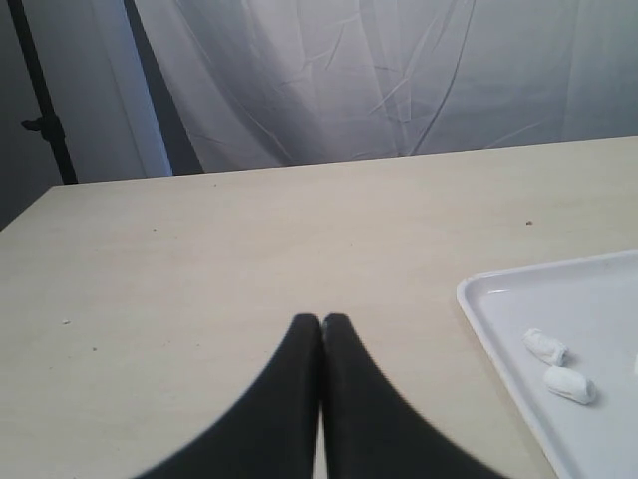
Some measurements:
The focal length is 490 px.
would 0.15 meters of forward travel leave the gripper short of the tray at [498, 329]
yes
Give the horizontal offset in the image from the fingertips to the tray at [498, 329]. [metres]
0.134 meters to the right
